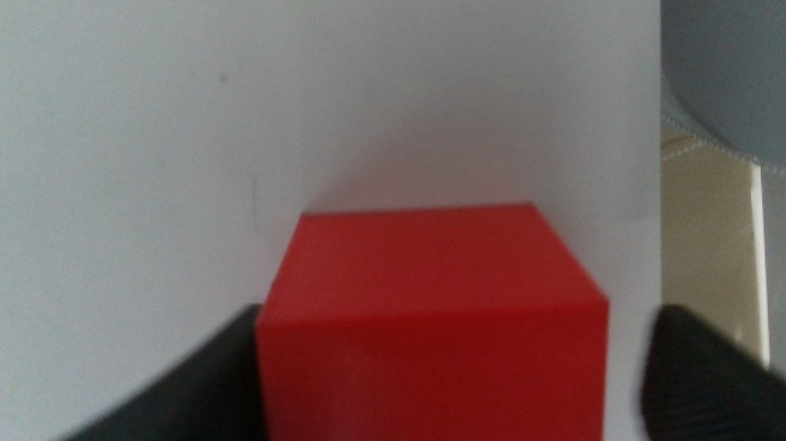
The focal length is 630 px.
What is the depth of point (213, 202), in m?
0.142
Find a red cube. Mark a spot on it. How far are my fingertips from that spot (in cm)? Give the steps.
Where the fingertips would meet: pixel (463, 356), depth ≈ 11.9 cm
Red cube: pixel (430, 322), depth ≈ 9.4 cm
Forward = object depth − fingertip depth = 9.4 − 11.9 = -2.5 cm
Right of the fingertips ≈ -0.6 cm
Down from the fingertips ≈ -1.2 cm
Distance = √(forward² + right² + down²) = √((-2.5)² + (-0.6)² + (-1.2)²) = 2.8 cm
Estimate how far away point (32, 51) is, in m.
0.130
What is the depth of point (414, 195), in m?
0.145
